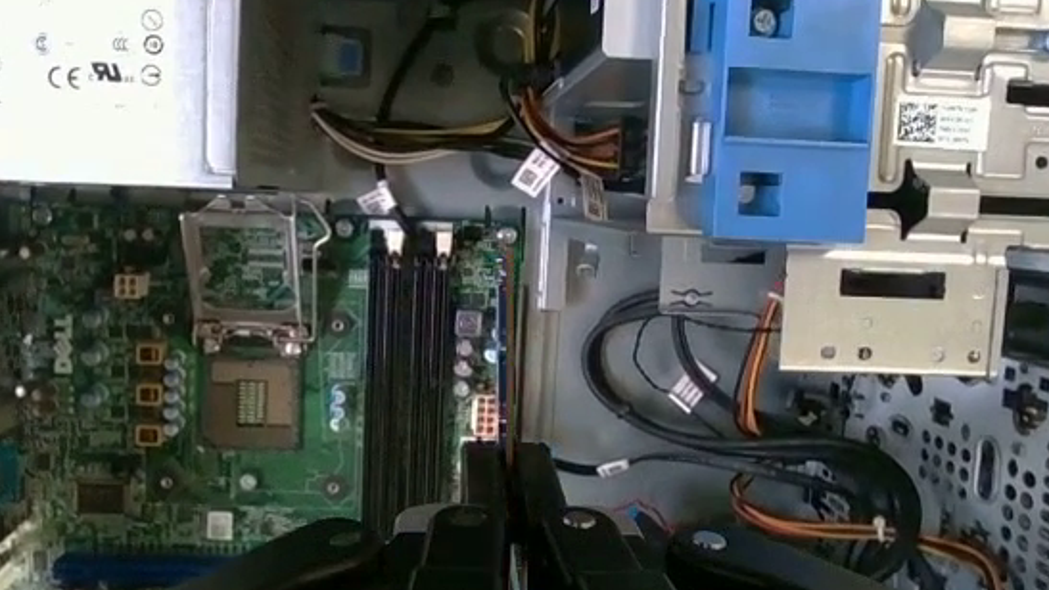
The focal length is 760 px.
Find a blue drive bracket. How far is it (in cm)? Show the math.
Location: (783, 64)
Edge pixels: (690, 65), (875, 79)
Span in the image = sqrt((875 - 690)**2 + (79 - 65)**2) = 186 px
Physical span ~ 4.5 cm
Depth = focal length * physical span / span in the image = 760 * 4.5 / 186 = 18.4 cm
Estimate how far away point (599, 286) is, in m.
0.354
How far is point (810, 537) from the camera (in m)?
0.305
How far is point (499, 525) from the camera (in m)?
0.117
